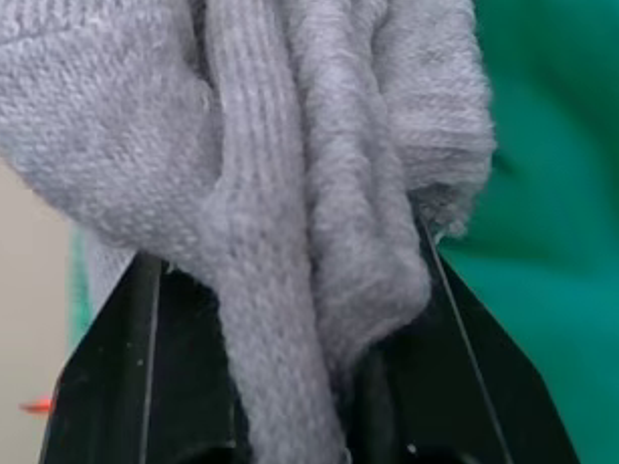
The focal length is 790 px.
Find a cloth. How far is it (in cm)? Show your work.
Pixel: (214, 45)
Endpoints: (8, 162), (479, 189)
Size in pixels = √((479 - 8)² + (189 - 162)²) = 472 px
True size ≈ 4.3 cm
Distance = focal length · true size / size in pixels = 790 · 4.3 / 472 = 7.2 cm
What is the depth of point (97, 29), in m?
0.066
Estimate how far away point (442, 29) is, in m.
0.076
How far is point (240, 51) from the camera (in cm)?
6.9
